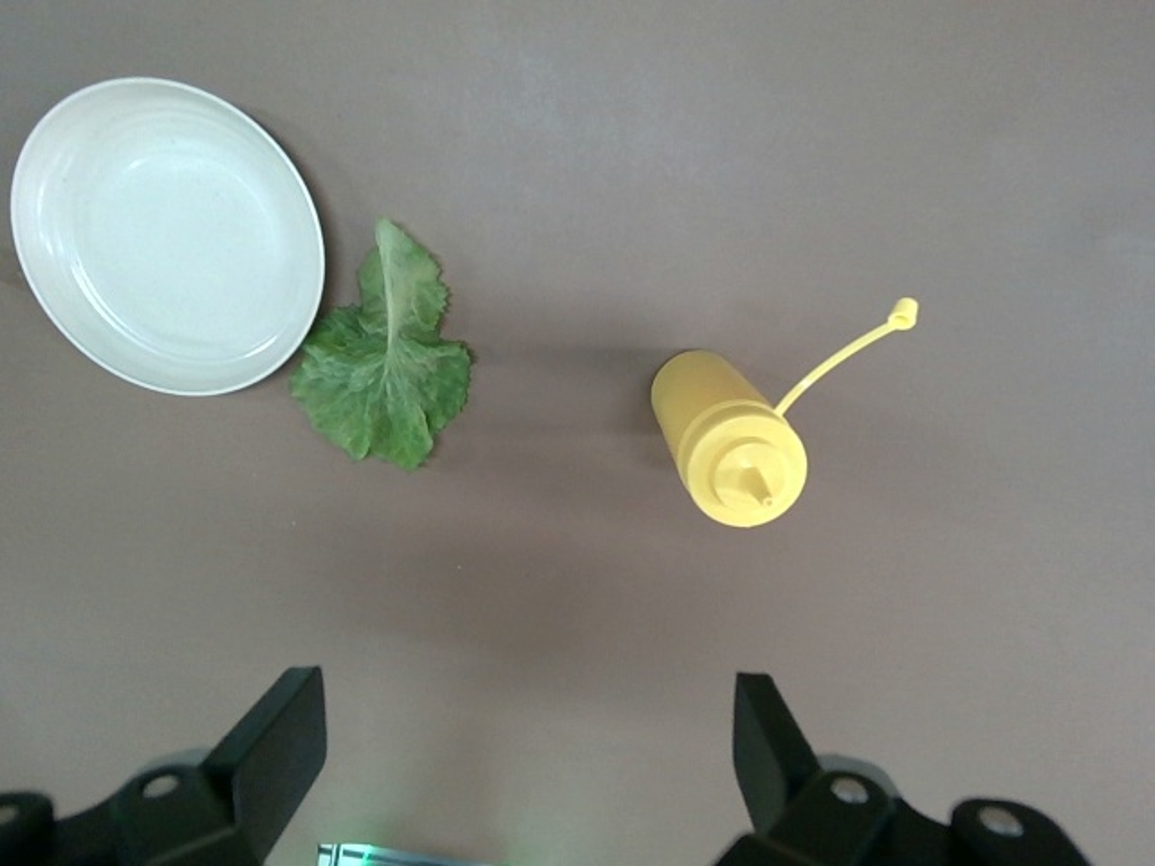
- Which way should the camera turn, right or left, for the cream-white plate at (166, 226) to leave the frame before whatever is at the centre of the current view does?
- Right
- Between the claim that the lettuce leaf is further left than the yellow squeeze bottle at (735, 450) and the claim that the yellow squeeze bottle at (735, 450) is further left than the lettuce leaf, which is mistaken, the first claim or the second claim?
- The second claim
- In the picture, if the lettuce leaf slid a little to the left, would the sideways gap between the lettuce leaf and the yellow squeeze bottle at (735, 450) widen?
- Yes
